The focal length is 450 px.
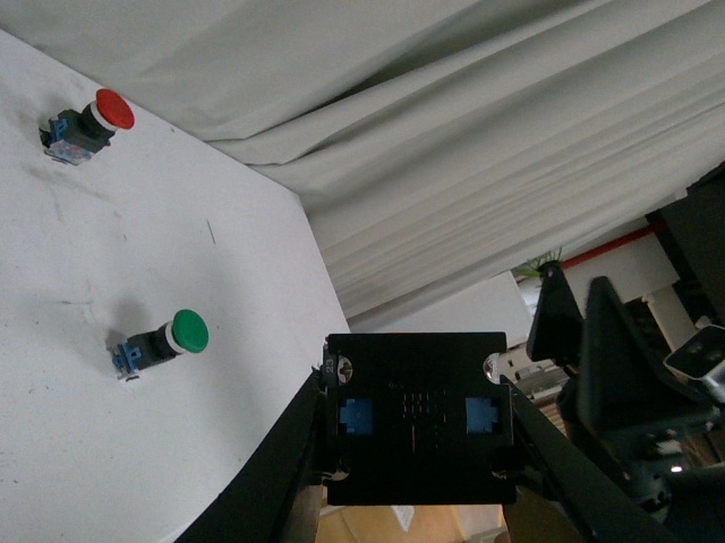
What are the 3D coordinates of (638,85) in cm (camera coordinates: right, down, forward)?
(50.0, -35.0, 81.3)

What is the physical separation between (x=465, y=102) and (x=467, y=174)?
0.710ft

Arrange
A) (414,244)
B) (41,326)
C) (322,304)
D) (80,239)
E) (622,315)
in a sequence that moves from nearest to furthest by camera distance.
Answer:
1. (622,315)
2. (41,326)
3. (80,239)
4. (322,304)
5. (414,244)

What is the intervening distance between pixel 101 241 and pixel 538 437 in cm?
43.4

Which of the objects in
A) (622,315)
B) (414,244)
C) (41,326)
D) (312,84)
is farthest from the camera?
(414,244)

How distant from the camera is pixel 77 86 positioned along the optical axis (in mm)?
465

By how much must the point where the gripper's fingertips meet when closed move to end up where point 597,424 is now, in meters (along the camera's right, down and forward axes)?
(0.099, 0.046, 0.104)

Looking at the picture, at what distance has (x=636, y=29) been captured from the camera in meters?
0.68

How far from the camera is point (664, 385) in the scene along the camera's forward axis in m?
0.21

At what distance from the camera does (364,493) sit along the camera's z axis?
0.258ft

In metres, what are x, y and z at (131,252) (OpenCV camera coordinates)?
(-0.228, -0.024, 0.443)

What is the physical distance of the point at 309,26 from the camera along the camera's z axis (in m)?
0.49

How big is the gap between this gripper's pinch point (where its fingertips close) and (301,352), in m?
0.62

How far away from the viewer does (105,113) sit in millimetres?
380

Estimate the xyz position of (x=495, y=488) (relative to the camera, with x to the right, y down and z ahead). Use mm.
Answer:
(23, 37, 78)

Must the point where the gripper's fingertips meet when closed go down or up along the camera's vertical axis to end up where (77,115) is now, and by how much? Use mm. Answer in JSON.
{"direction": "up", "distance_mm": 162}

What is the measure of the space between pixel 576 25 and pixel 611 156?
59.4 cm

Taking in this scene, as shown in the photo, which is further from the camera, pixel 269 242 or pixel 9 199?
pixel 269 242

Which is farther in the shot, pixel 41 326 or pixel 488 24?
pixel 488 24

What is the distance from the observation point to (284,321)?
2.264 feet

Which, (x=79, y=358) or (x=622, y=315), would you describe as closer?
(x=622, y=315)

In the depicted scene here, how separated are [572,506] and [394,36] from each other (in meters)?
0.59

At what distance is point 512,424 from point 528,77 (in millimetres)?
739

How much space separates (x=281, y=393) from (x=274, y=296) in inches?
6.17

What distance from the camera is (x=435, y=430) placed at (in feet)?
0.26

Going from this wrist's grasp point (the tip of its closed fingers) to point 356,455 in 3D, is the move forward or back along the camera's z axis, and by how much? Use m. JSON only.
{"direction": "back", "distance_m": 0.022}

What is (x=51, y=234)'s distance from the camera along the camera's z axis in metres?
0.37
